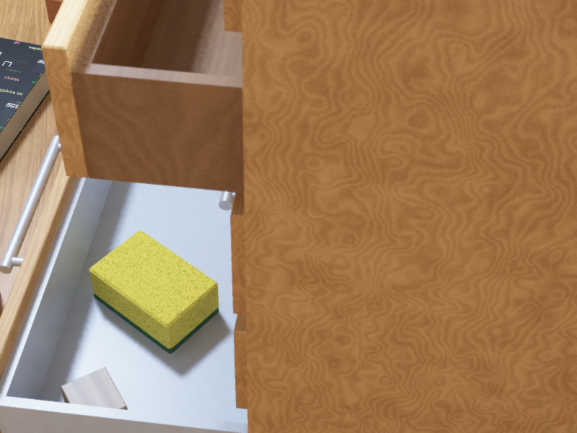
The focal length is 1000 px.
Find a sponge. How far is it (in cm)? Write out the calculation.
Pixel: (155, 291)
Edge pixels: (107, 254), (203, 325)
Apparent size = sqrt((203 - 107)**2 + (325 - 254)**2) = 119 px
Real size ~ 10.4 cm
Distance from the camera = focal length * real size / apparent size = 1000 * 10.4 / 119 = 87.4 cm
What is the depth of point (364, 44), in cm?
43.3
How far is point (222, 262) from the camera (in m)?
0.92
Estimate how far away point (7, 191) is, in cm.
100.3
